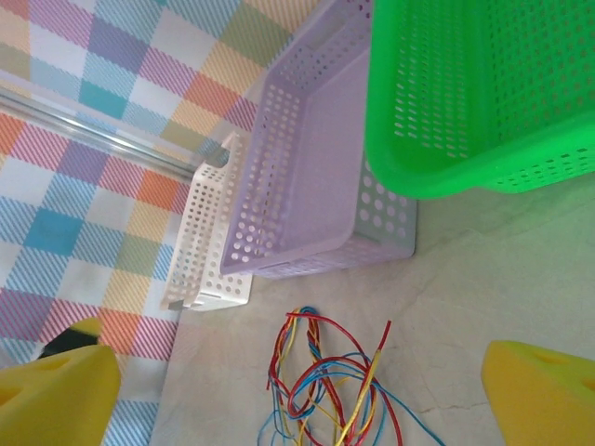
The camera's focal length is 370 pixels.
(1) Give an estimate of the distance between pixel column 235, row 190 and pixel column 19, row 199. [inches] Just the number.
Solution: 19.8
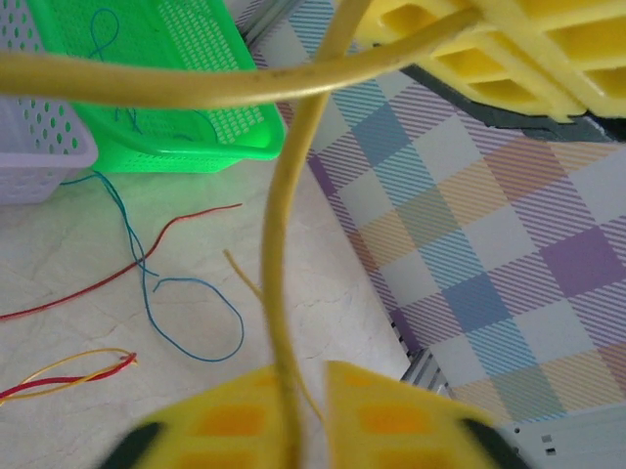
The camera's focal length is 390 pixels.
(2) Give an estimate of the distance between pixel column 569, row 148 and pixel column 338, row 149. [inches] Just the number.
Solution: 15.2
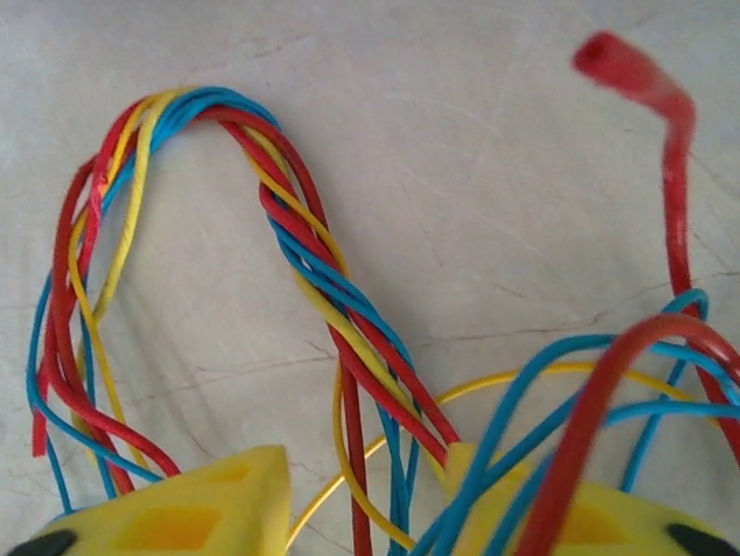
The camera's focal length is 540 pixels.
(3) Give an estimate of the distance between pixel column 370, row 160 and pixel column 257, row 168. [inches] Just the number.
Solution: 1.1
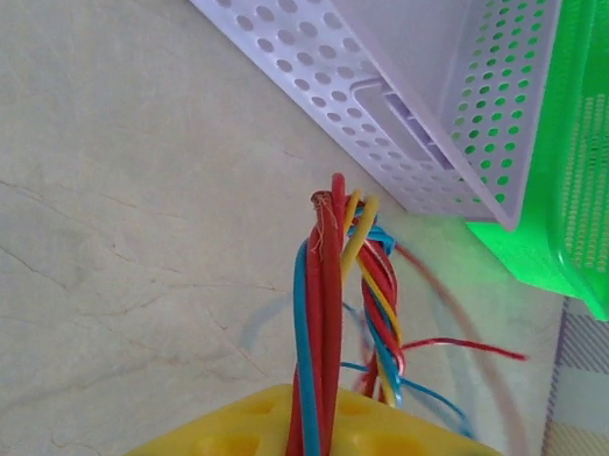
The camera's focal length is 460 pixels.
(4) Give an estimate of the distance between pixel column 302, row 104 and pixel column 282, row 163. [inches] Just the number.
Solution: 1.4
